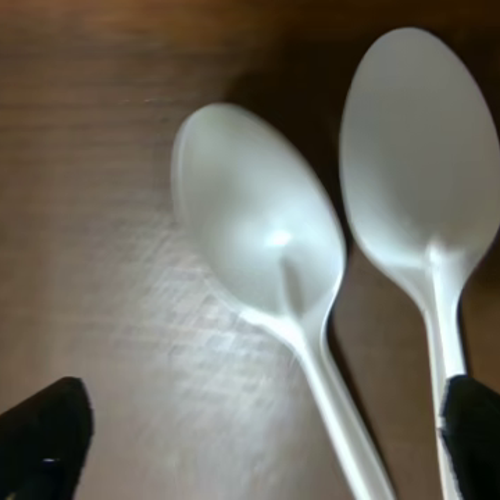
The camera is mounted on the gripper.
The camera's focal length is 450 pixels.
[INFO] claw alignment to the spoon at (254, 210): Left by 0.1 centimeters, up by 2.9 centimeters.
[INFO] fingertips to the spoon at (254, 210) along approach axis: 4.7 centimeters.
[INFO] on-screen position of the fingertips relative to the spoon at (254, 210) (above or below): Below.
